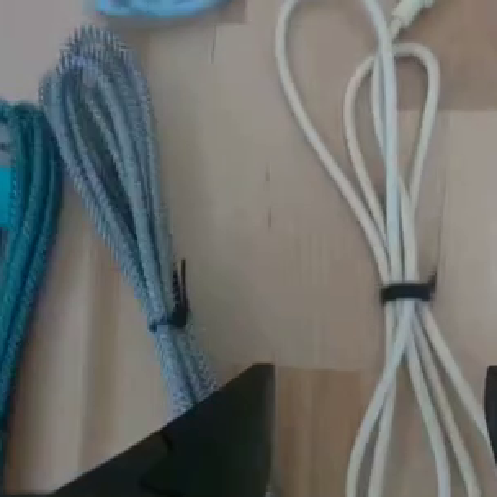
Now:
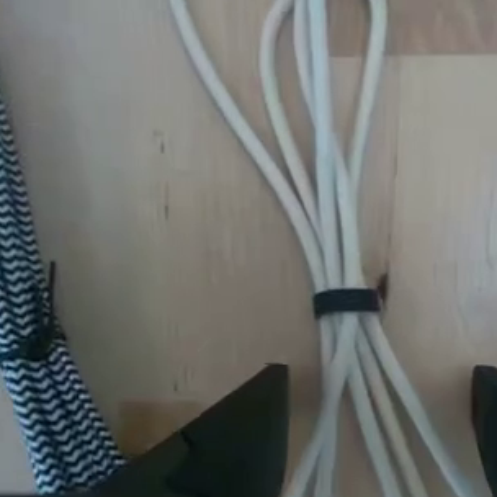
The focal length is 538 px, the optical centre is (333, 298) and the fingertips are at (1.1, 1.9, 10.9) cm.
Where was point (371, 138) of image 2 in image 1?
[427, 170]
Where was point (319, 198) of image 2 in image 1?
[387, 214]
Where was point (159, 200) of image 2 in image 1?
[264, 213]
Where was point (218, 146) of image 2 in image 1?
[308, 174]
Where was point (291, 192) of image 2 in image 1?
[364, 208]
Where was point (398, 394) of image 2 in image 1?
[443, 366]
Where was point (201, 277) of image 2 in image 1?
[294, 271]
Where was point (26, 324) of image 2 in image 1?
[172, 300]
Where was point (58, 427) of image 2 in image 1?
[192, 378]
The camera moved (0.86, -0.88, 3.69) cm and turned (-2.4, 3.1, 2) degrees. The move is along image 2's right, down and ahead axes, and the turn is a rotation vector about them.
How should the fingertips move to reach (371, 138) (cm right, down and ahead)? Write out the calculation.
Same point in image 1: (427, 170)
Lens distortion: small
Corrected for the turn = (427, 170) rotated by (2.4, -3.1, -2) degrees = (393, 144)
Parallax in x = 393 - 371 = 22 px
Pixels from centre = 393 - 333 = 60 px
Depth = (focal length × move right - pixels from centre × move ahead) / parallax = (538 × 0.86 - 60 × 3.69) / 22 = (462.68 - 221.4) / 22 = 241.28 / 22 = 11.0 cm
Right of the camera = (x - centre x) × depth / focal length = (371 - 333) × 11.0 / 538 = 0.8 cm
Down from the camera = (y - centre y) × depth / focal length = (138 - 298) × 11.0 / 538 = -3.3 cm
Offset = (right, down, depth) - fingertips = (0.8, -3.3, 11.0) - (1.1, 1.9, 10.9) = (-0.3, -5.2, 0.1) cm
If I closed now, would that point be between the fingertips? no
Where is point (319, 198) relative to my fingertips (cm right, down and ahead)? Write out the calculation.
Same point in image 1: (387, 214)
Lens distortion: small
Corrected for the turn = (387, 214) rotated by (2.4, -3.1, -2) degrees = (355, 190)
Parallax in x = 355 - 319 = 36 px
Pixels from centre = 355 - 333 = 22 px
Depth = (focal length × move right - pixels from centre × move ahead) / parallax = (538 × 0.86 - 22 × 3.69) / 36 = (462.68 - 81.18) / 36 = 381.5 / 36 = 10.6 cm
Right of the camera = (x - centre x) × depth / focal length = (319 - 333) × 10.6 / 538 = -0.3 cm
Down from the camera = (y - centre y) × depth / focal length = (198 - 298) × 10.6 / 538 = -2.0 cm
Offset = (right, down, depth) - fingertips = (-0.3, -2.0, 10.6) - (1.1, 1.9, 10.9) = (-1.4, -3.9, -0.3) cm
If I closed now, would that point be between the fingertips? no
